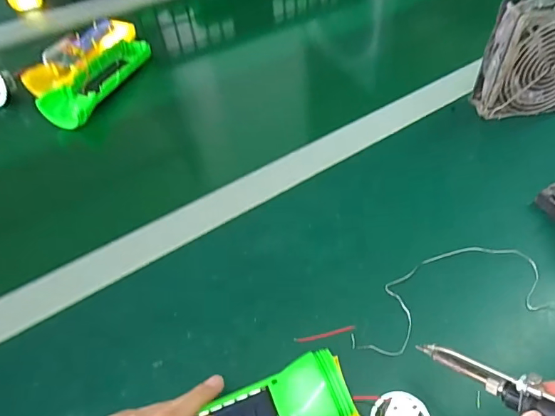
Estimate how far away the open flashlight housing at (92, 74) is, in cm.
54.5
